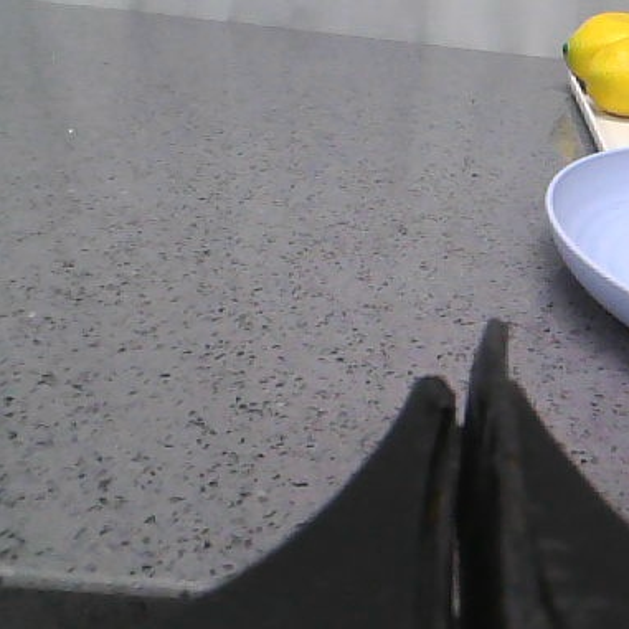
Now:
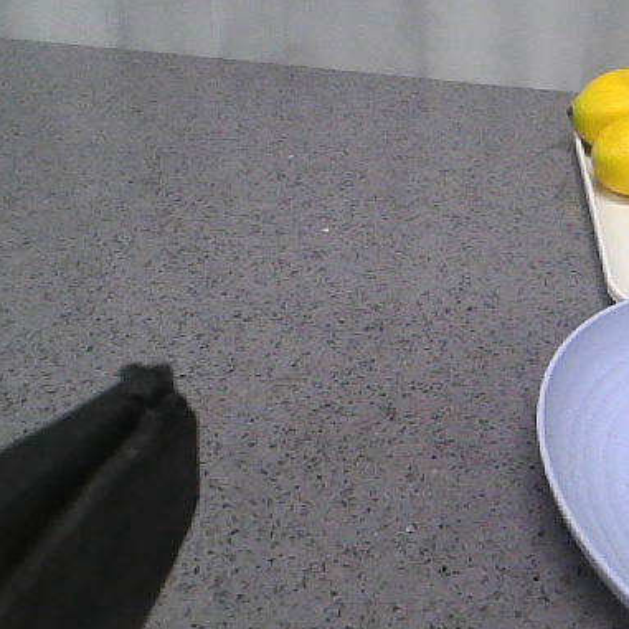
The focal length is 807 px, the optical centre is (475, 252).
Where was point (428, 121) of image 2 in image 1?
[428, 68]
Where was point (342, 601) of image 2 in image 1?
[363, 334]
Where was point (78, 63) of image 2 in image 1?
[93, 18]
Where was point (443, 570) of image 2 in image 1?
[458, 321]
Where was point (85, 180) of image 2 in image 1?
[102, 84]
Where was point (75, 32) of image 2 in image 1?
out of view
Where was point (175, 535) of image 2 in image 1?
on the gripper
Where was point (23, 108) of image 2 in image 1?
[42, 40]
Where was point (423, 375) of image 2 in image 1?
[432, 211]
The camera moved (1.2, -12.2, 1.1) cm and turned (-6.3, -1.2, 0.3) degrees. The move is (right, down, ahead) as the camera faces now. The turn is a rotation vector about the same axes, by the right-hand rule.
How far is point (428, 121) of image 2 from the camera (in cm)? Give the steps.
Match in image 1: (428, 68)
Lens distortion: small
Corrected for the turn = (428, 68) rotated by (6.3, 1.2, -0.3) degrees = (442, -28)
Shift in y = -28 - 121 = -149 px
Pixels from centre = -28 - 252 = -280 px
Depth = (focal length * move down - pixels from centre * move ahead) / shift = (807 * (-12.2) - (-280) * 1.1) / (-149) = (-9845.4 - (-308)) / (-149) = -9537.4 / (-149) = 64.0 cm
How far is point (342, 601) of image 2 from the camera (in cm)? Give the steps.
Match in image 1: (363, 334)
Lens distortion: small
Corrected for the turn = (363, 334) rotated by (6.3, 1.2, -0.3) degrees = (381, 245)
Shift in y = 245 - 601 = -356 px
Pixels from centre = 245 - 252 = -7 px
Depth = (focal length * move down - pixels from centre * move ahead) / shift = (807 * (-12.2) - (-7) * 1.1) / (-356) = (-9845.4 - (-7.7)) / (-356) = -9837.7 / (-356) = 27.6 cm
